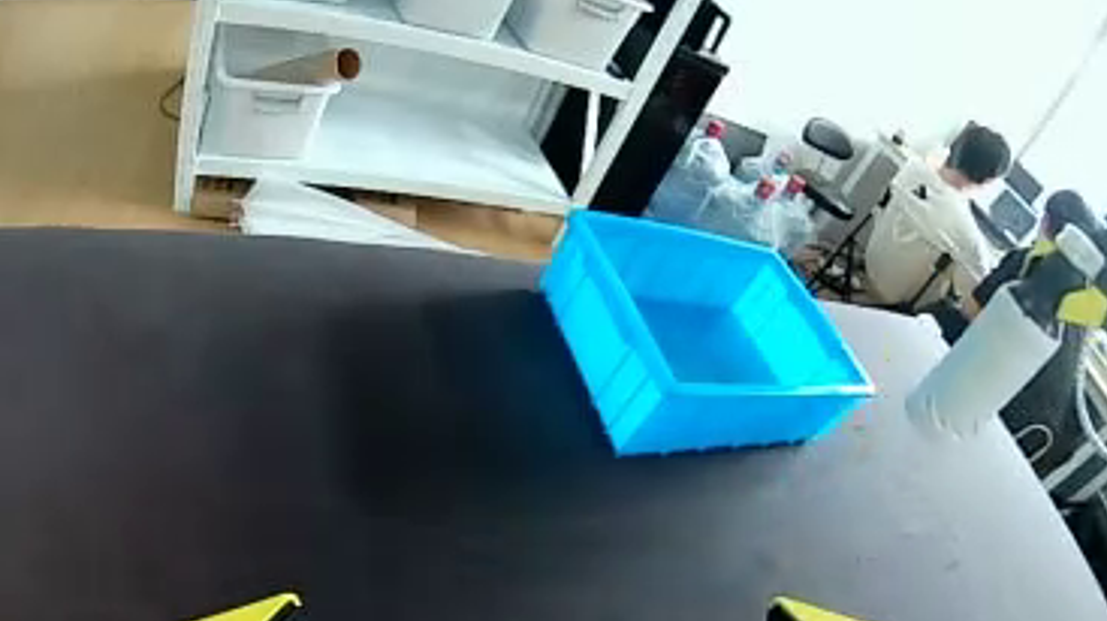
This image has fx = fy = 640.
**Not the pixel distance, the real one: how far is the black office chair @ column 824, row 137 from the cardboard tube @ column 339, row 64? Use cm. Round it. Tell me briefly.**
Just about 178 centimeters.

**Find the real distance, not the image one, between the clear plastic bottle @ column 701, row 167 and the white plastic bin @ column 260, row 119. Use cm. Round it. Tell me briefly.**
About 133 centimeters.

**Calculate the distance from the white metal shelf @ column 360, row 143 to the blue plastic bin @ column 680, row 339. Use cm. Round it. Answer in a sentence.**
The distance is about 136 centimeters.

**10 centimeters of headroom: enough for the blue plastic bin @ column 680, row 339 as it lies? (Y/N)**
Y

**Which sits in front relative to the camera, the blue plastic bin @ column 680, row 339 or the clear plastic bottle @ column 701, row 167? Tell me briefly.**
Going with the blue plastic bin.

